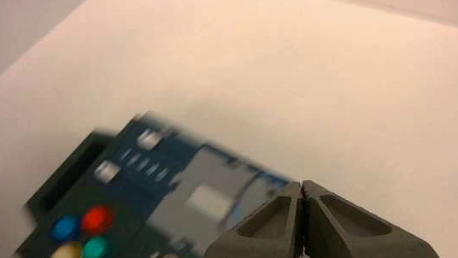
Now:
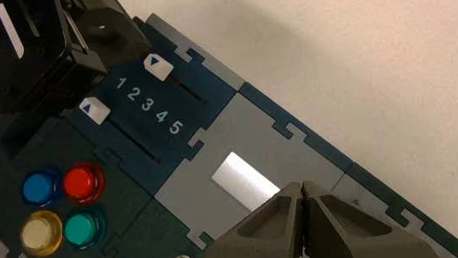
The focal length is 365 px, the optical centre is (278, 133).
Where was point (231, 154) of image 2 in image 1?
[200, 185]
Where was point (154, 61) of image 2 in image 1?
[147, 135]
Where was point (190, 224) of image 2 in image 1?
[173, 234]
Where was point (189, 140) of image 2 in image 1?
[170, 181]
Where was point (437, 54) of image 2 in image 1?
[341, 119]
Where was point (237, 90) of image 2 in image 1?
[202, 147]
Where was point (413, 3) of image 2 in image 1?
[321, 92]
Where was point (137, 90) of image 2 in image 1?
[136, 156]
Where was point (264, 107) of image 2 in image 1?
[219, 153]
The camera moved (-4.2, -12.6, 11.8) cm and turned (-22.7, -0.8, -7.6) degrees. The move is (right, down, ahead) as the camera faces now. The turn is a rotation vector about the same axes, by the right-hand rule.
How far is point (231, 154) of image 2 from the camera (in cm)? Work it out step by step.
In image 1: (200, 185)
Lens distortion: small
Without the rotation = (200, 185) rotated by (22.7, 0.8, 7.6) degrees = (207, 28)
Parallax in y = 28 - 154 = -126 px
Pixels from centre = 28 - 133 = -105 px
Depth = (focal length × move down - pixels from centre × move ahead) / parallax = (365 × (-12.6) - (-105) × 11.8) / (-126) = (-4599 - (-1239)) / (-126) = -3360 / (-126) = 26.7 cm
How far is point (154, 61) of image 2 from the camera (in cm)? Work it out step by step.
In image 1: (147, 135)
Lens distortion: small
Without the rotation = (147, 135) rotated by (22.7, 0.8, 7.6) degrees = (152, -36)
Parallax in y = -36 - 61 = -97 px
Pixels from centre = -36 - 133 = -169 px
Depth = (focal length × move down - pixels from centre × move ahead) / parallax = (365 × (-12.6) - (-169) × 11.8) / (-97) = (-4599 - (-1994.2)) / (-97) = -2604.8 / (-97) = 26.9 cm
